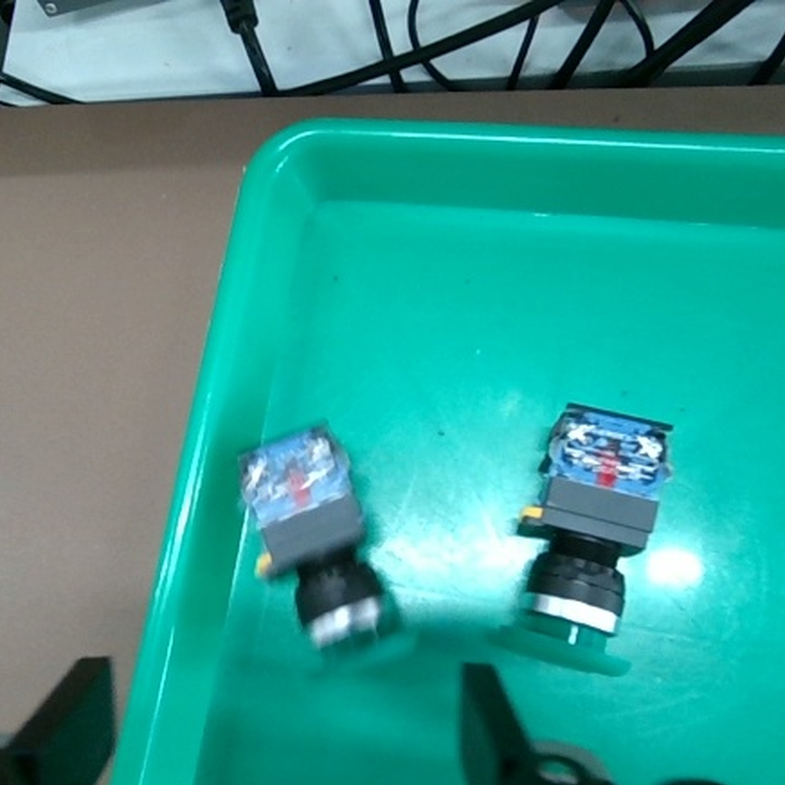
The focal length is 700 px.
Project the fingertip-to-green tray at <434, 283> vector onto the approach axis: how long is it? Measure in cm.
Answer:
12
What's the planar correction from the current tool axis to the green tray at <434, 283>? Measure in cm. Use signs: + is left and down.
Answer:
(-5, -11)
